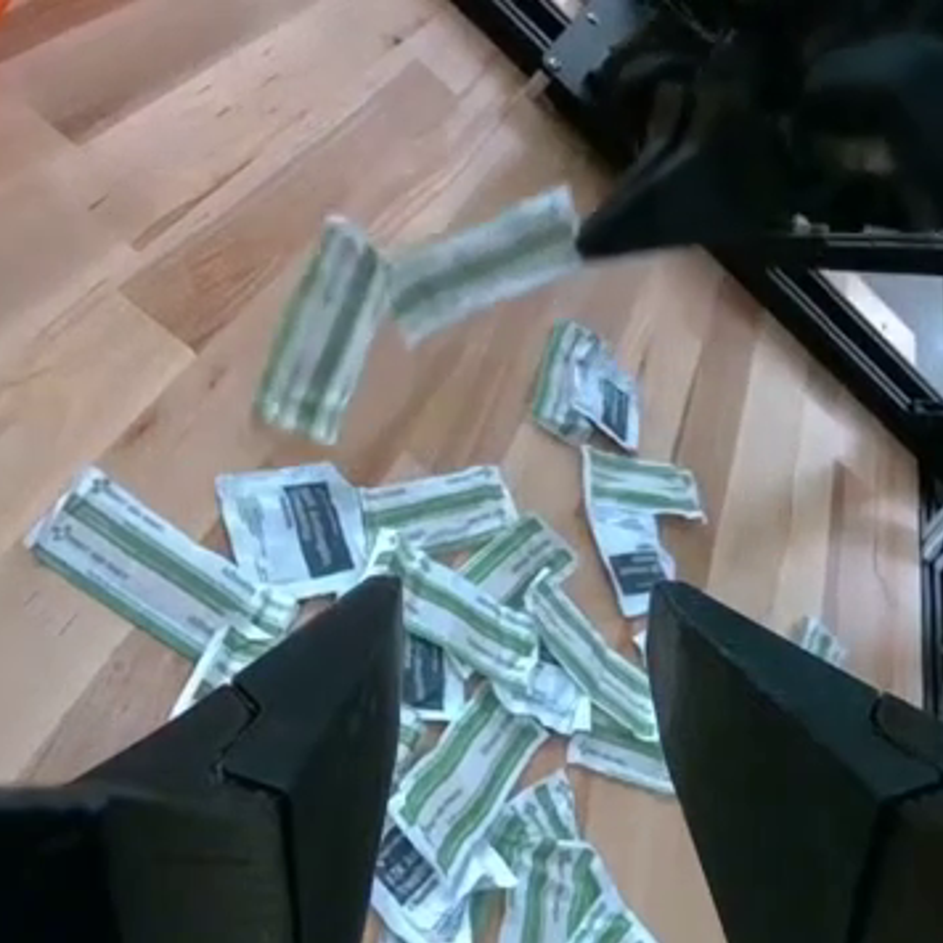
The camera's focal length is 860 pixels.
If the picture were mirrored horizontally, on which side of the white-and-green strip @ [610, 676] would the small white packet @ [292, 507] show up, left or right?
right
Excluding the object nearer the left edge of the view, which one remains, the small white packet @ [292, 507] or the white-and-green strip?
the white-and-green strip
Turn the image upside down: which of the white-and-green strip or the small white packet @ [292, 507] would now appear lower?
the small white packet
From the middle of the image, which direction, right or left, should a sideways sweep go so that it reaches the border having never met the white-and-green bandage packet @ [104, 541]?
right
